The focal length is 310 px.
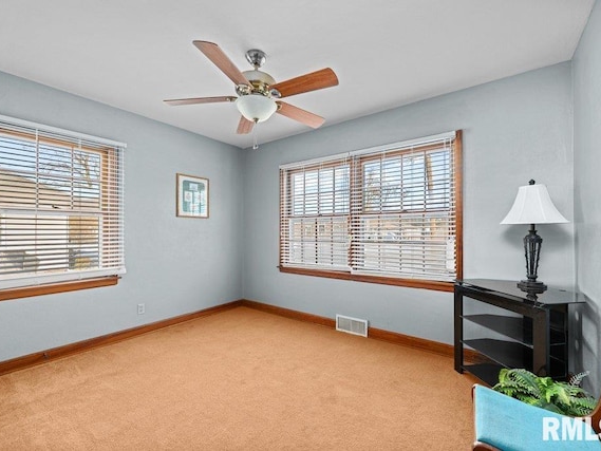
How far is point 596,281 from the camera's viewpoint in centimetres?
186

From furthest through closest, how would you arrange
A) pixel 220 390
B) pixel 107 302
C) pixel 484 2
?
pixel 107 302 > pixel 220 390 > pixel 484 2

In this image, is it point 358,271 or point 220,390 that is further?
point 358,271

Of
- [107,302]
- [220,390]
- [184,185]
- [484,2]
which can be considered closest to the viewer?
[484,2]

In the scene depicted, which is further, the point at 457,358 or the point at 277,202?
the point at 277,202

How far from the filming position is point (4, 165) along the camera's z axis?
8.86 feet

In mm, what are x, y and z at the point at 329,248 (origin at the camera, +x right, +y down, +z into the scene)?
(368, 300, 4002)

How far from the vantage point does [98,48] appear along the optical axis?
2.30 m

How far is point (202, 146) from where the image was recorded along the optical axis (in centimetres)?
436

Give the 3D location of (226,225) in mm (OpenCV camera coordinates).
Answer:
(-1110, 2, 4717)

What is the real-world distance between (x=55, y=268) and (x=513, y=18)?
4185 mm

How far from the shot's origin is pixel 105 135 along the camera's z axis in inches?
132

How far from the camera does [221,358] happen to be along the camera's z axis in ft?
9.68

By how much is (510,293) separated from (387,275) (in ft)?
4.48

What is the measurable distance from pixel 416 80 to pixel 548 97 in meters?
1.04

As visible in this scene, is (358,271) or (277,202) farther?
(277,202)

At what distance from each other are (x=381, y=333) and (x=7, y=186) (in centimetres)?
380

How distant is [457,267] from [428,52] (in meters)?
1.89

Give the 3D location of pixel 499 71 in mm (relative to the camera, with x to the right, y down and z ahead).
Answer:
(1667, -1293, 2596)

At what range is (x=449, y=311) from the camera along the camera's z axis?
3.00 m

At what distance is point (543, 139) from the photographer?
8.26 ft

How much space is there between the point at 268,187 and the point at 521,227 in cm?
314

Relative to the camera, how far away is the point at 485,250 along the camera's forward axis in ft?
9.17
